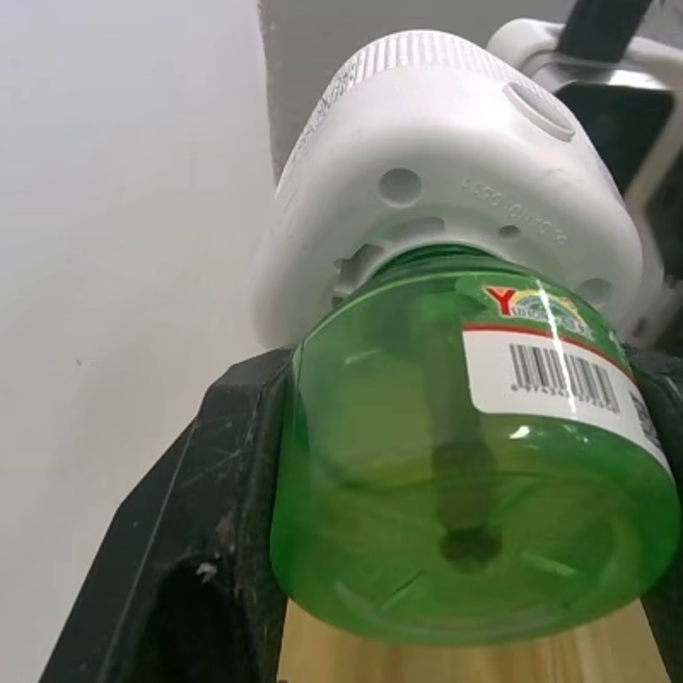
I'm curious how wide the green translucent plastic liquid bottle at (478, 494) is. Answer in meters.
Around 0.041 meters.
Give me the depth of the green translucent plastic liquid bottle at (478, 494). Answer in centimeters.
Around 6.5 centimeters.
